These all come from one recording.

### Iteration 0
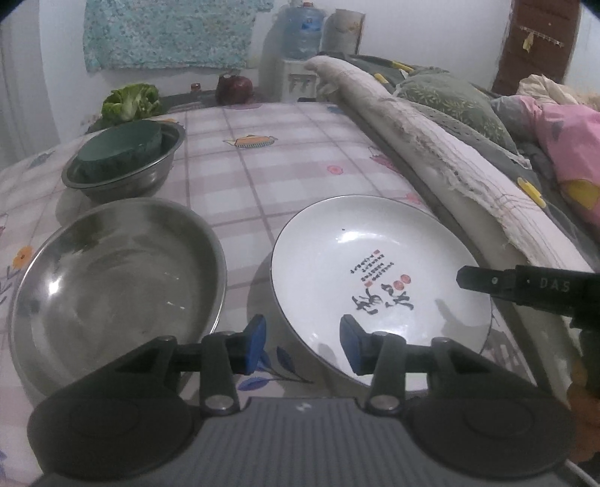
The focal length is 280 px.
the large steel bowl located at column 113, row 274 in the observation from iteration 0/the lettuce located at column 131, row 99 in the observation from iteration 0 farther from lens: the lettuce

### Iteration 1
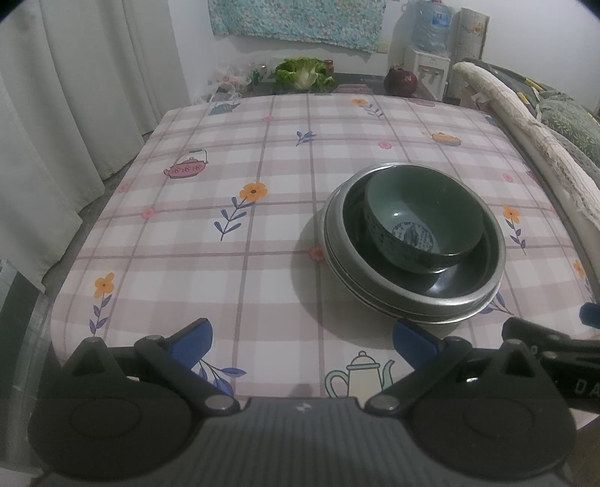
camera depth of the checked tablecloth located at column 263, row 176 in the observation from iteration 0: 32.8 cm
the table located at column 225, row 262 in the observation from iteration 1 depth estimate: 28.5 cm
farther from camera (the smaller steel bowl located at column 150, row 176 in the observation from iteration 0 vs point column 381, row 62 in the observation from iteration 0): point column 381, row 62 in the observation from iteration 0
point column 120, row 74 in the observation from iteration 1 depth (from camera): 110.9 cm
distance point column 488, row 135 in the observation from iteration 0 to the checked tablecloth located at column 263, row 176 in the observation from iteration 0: 46.7 cm
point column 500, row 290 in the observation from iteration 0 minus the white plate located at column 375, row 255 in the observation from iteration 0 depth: -7.9 cm
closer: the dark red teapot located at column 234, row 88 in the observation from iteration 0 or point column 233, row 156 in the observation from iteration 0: point column 233, row 156 in the observation from iteration 0
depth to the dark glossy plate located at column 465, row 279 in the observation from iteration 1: 22.9 cm
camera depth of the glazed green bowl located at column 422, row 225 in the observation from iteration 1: 27.9 cm
